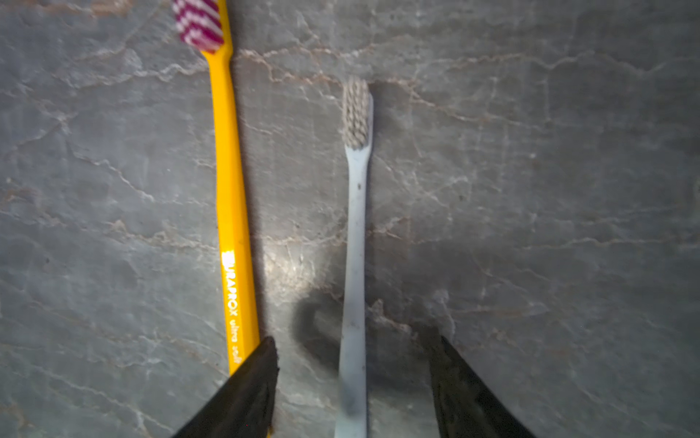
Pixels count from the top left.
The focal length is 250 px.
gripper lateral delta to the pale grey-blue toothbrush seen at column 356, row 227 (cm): 0.1 to the right
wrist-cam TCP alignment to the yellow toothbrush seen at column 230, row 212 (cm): 4.9 to the left; 4.5 up
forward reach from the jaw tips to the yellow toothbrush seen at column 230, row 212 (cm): 2.4
